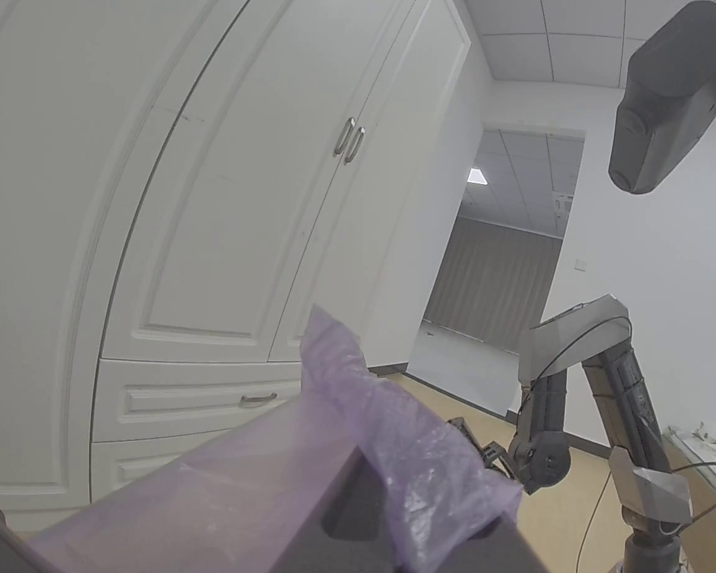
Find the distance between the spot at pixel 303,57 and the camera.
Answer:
Looks like 0.593 m.
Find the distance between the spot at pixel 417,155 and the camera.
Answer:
Looks like 1.034 m.
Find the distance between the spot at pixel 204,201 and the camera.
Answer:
Looks like 0.567 m.
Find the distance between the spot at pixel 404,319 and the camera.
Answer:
Looks like 2.563 m.
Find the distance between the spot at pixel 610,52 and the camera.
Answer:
Looks like 1.559 m.
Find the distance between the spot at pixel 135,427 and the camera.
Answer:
Looks like 0.577 m.
